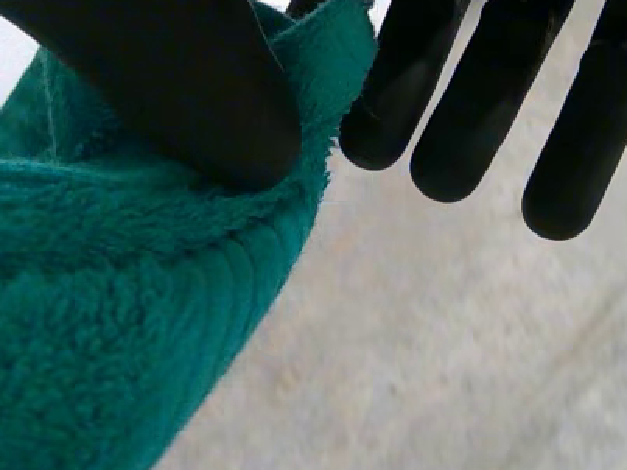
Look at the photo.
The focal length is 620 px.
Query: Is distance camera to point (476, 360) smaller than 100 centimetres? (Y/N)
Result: Y
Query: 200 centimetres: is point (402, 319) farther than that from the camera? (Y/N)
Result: N
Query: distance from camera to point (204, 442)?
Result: 79.2 centimetres
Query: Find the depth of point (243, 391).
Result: 81.3 centimetres
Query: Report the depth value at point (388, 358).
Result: 75.3 centimetres
